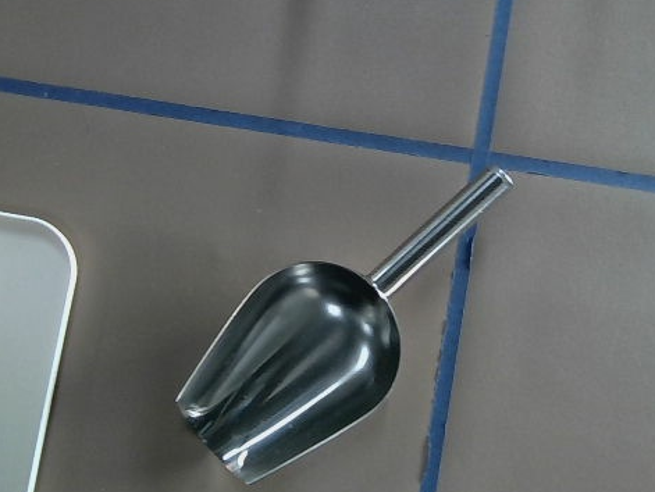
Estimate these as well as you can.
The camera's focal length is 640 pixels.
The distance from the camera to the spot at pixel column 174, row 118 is 16.7 inches.
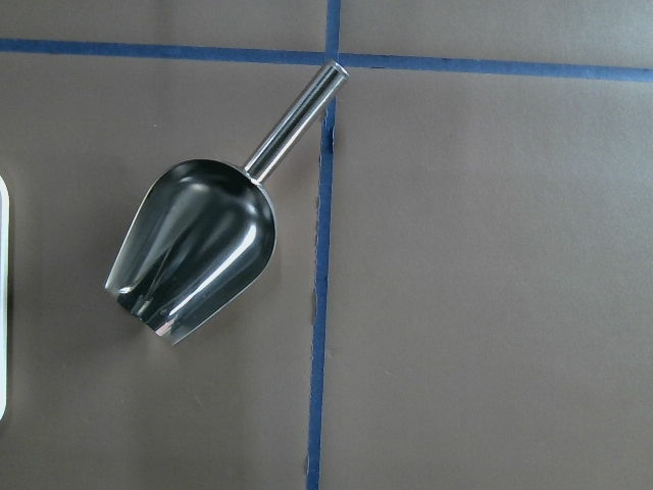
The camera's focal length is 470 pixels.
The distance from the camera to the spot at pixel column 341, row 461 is 15.0 inches.
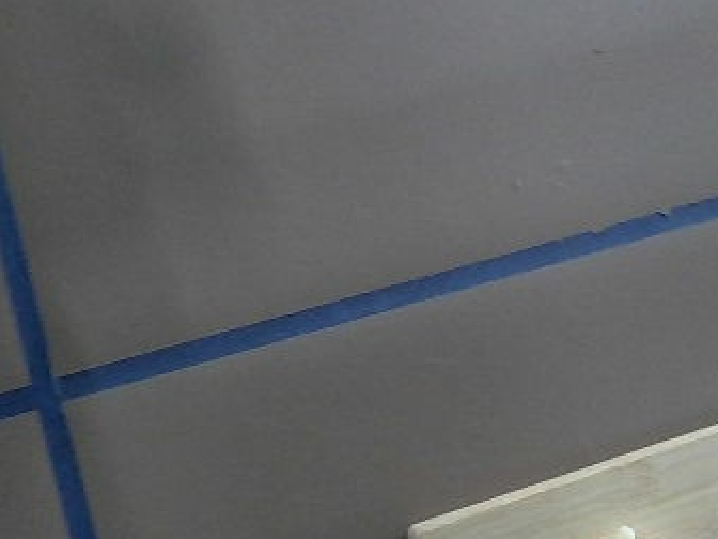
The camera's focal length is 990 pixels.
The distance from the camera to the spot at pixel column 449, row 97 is 17.1 inches.
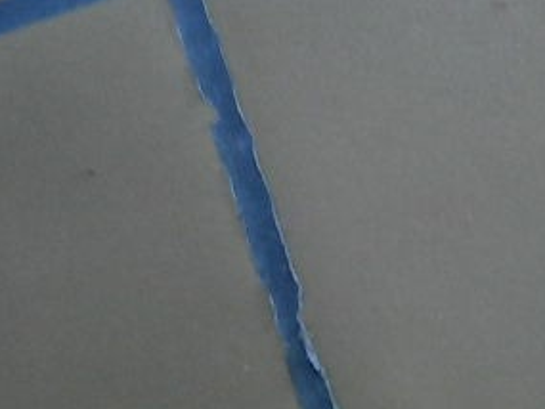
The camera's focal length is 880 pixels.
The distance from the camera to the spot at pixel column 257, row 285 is 8.9 inches.
